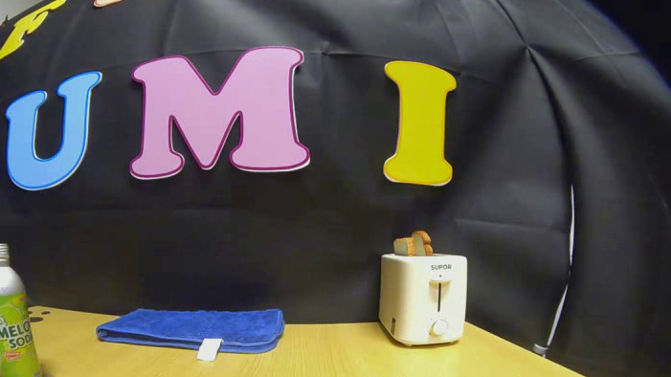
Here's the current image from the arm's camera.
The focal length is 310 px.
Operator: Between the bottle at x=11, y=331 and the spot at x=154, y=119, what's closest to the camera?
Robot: the bottle at x=11, y=331
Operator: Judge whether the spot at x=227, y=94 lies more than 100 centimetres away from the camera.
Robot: nope
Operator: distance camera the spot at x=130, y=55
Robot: 61 centimetres
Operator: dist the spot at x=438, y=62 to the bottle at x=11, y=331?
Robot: 94 centimetres
